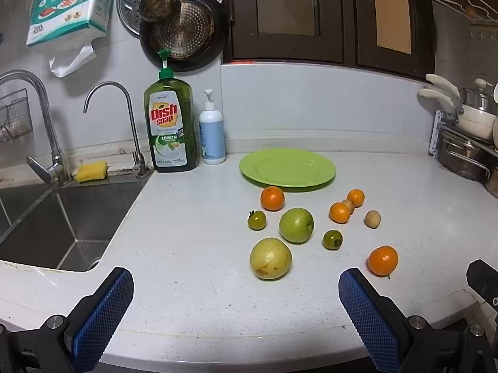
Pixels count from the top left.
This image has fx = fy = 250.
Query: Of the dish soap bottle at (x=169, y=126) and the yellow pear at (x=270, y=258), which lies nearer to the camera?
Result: Looks like the yellow pear.
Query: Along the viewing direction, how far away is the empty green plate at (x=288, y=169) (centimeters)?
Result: 56.5 cm.
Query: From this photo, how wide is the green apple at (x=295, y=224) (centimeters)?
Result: The green apple at (x=295, y=224): about 5.0 cm.
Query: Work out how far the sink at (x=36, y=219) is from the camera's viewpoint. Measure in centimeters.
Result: 51.0 cm, roughly.
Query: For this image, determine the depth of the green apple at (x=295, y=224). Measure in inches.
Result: The camera is 12.9 in from the green apple at (x=295, y=224).
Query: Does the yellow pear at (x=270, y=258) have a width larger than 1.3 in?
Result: yes
